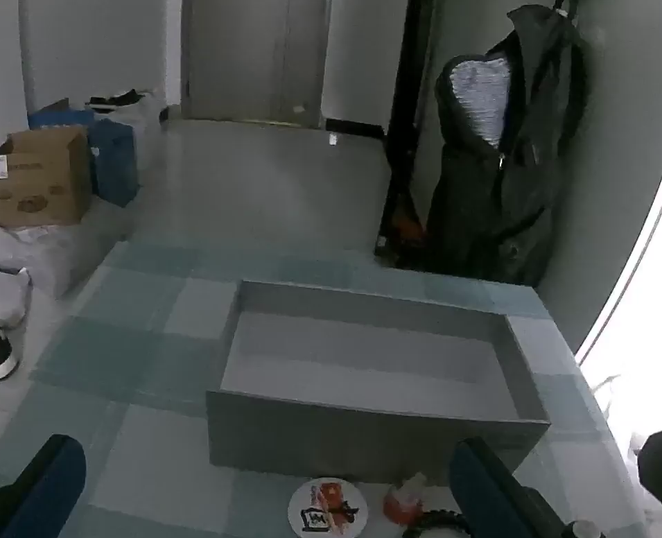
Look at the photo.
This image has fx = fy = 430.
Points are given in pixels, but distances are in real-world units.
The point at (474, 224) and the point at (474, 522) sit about 53.9 centimetres from each other.
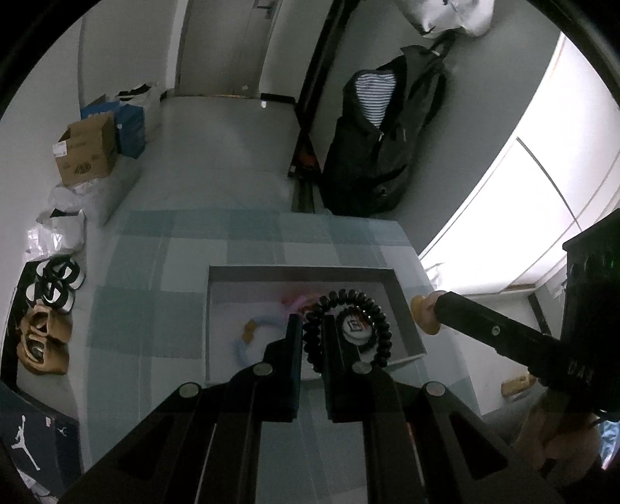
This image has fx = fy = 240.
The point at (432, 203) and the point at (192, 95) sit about 238.0 centimetres from each other.
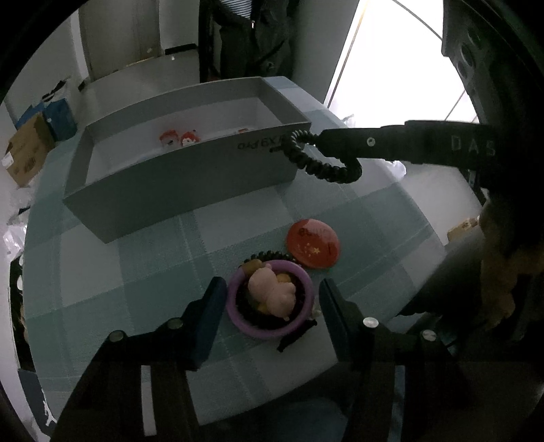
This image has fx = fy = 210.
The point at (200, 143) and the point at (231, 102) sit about 10.7 centimetres from each other.
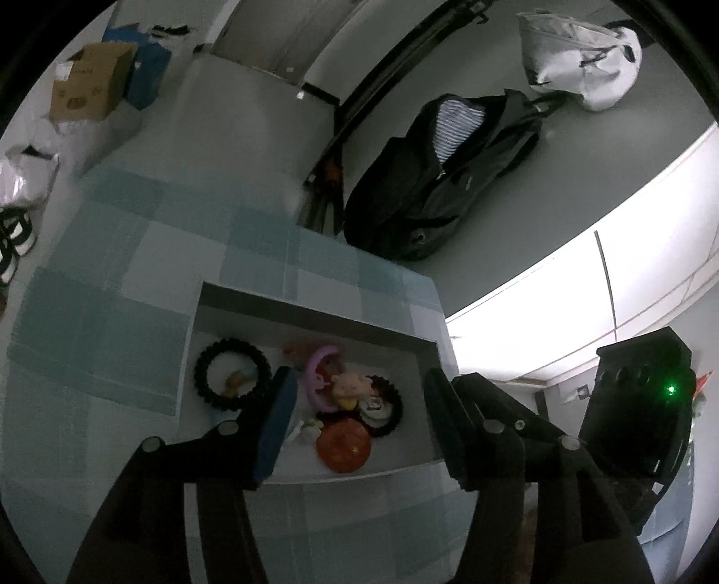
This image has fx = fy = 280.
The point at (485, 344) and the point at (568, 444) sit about 64.1 centimetres from each other.
